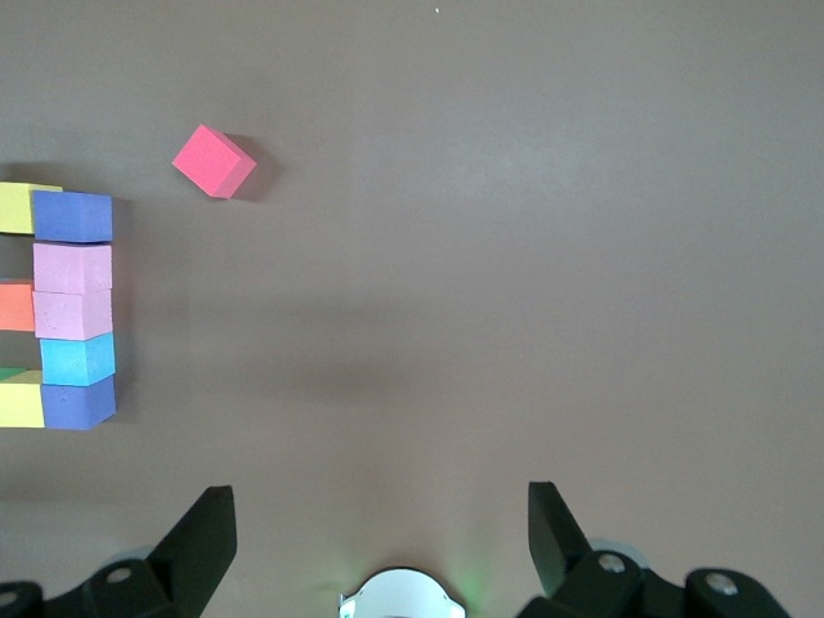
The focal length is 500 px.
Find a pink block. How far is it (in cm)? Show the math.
Position in the image: (210, 160)
Edge pixels: (196, 183), (231, 141)
Size in the image = sqrt((231 - 196)^2 + (183 - 141)^2) = 55 px
True size ≈ 6.4 cm
Depth = focal length * true size / size in the image = 500 * 6.4 / 55 = 58.2 cm
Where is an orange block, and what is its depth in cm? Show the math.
Position in the image: (16, 292)
Edge pixels: (17, 280), (17, 330)
Size in the image = 330 - 280 = 50 px
True size ≈ 6.4 cm
Depth = focal length * true size / size in the image = 500 * 6.4 / 50 = 64.0 cm
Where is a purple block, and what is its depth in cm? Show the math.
Position in the image: (65, 316)
Edge pixels: (72, 294), (73, 339)
Size in the image = sqrt((73 - 72)^2 + (339 - 294)^2) = 45 px
True size ≈ 5.8 cm
Depth = focal length * true size / size in the image = 500 * 5.8 / 45 = 64.4 cm
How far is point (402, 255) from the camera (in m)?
0.663
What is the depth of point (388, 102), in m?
0.629
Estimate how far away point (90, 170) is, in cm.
65.1
